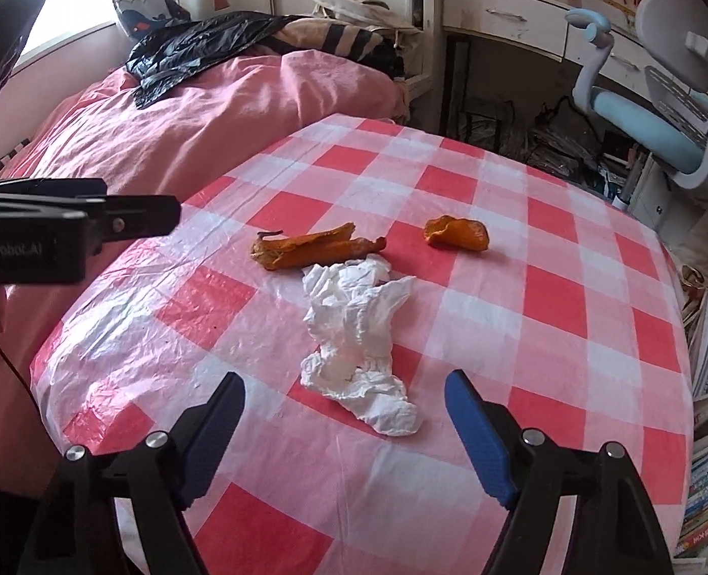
> If I'm looking through this camera, how far away is the crumpled tissue near <360, 347>?
around 153 mm
> If I'm looking through this camera, how far away is the spot at pixel <278, 187>?
around 280 mm
> If I'm looking through this camera, how far away is the spot at pixel <383, 296>?
around 142 mm
> If I'm looking through this camera, how far away is the spot at pixel <210, 435>?
around 76 mm
